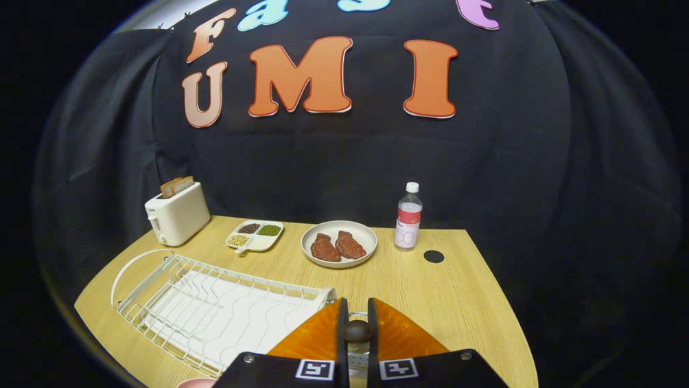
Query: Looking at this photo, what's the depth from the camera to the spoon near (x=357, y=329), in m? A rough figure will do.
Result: Around 0.09 m
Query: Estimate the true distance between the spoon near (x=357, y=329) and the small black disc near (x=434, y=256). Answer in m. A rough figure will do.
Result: Around 0.48 m
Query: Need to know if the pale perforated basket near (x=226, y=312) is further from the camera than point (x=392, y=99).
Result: No
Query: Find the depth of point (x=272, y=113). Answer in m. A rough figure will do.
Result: Around 0.66 m
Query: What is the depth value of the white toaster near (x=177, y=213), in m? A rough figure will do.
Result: Around 0.52 m
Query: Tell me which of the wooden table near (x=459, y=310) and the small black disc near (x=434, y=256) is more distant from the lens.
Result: The small black disc
